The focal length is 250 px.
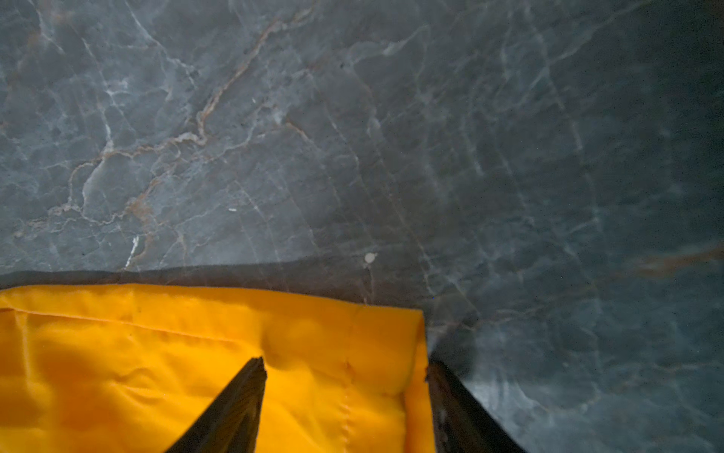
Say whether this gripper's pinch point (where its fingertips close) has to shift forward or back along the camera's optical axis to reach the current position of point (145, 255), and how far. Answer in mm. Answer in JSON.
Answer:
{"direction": "forward", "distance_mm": 25}

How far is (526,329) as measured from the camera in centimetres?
8.7

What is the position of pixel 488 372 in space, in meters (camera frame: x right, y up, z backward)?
(0.051, -0.050, -0.093)

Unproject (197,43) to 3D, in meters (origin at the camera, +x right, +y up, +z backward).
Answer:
(-0.055, 0.063, -0.094)

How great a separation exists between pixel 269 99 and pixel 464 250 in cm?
8.5

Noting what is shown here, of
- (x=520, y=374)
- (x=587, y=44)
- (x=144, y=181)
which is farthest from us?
(x=144, y=181)

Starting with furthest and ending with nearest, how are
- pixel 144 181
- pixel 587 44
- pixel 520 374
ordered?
pixel 144 181, pixel 520 374, pixel 587 44

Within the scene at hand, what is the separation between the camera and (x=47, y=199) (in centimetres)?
12.7

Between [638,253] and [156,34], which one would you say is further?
[156,34]

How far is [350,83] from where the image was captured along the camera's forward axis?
8.5 cm

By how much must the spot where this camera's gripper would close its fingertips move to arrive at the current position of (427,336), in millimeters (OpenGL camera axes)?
(31, 12, -1)

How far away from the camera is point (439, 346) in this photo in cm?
9.5

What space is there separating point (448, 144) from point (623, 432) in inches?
4.26

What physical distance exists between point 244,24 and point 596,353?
15.8cm

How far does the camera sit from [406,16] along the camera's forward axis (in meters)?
0.077

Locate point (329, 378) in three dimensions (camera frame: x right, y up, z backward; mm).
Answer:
(-7, -52, -92)

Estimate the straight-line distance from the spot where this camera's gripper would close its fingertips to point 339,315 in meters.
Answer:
0.019

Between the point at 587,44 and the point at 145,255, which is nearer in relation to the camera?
the point at 587,44

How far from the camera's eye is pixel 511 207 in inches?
3.18

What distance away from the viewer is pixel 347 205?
0.305 feet

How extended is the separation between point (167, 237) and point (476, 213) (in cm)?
12.8

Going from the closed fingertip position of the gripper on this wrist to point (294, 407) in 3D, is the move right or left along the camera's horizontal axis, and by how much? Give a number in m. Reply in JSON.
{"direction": "left", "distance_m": 0.020}

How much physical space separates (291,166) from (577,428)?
13.4 centimetres

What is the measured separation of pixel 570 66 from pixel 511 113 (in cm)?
1.7

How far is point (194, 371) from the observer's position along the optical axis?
0.364 ft

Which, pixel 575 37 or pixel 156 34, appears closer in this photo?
pixel 575 37

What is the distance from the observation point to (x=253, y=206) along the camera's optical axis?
102 millimetres
